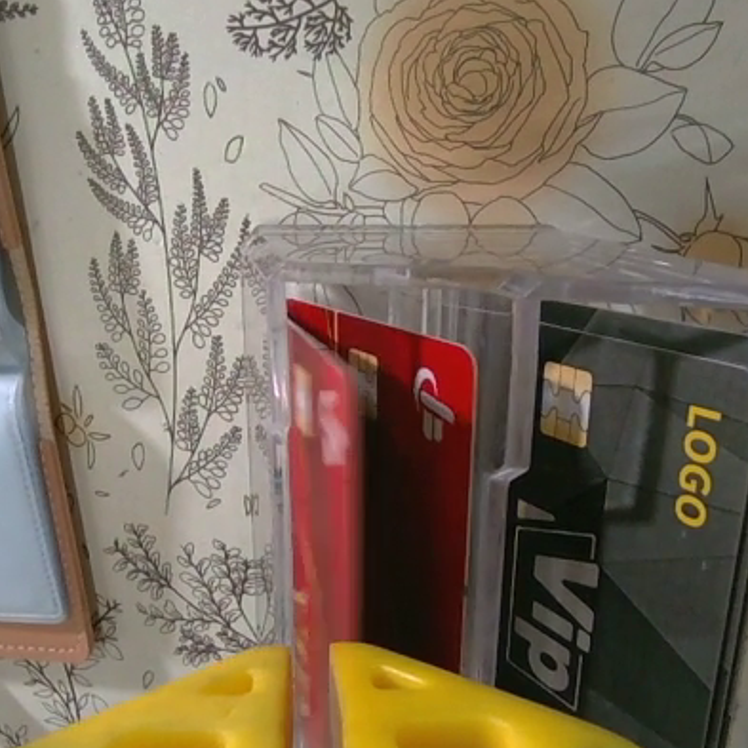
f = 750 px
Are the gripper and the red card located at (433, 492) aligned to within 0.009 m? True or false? false
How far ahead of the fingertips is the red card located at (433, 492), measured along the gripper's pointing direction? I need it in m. About 0.024 m along the axis.
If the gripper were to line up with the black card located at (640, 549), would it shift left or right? Confirmed: right.
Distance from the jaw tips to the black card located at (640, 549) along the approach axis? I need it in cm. Close to 1.0 cm.
